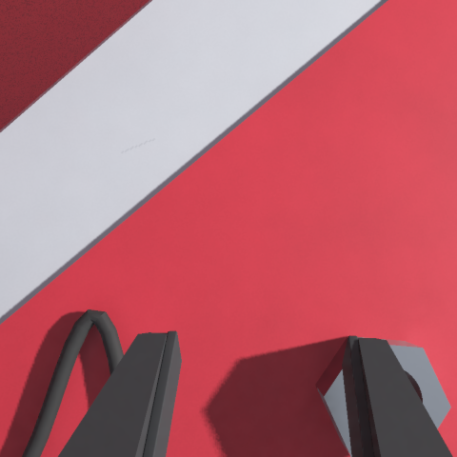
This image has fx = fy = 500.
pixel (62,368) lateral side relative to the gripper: left
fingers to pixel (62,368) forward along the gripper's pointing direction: 1.2 inches
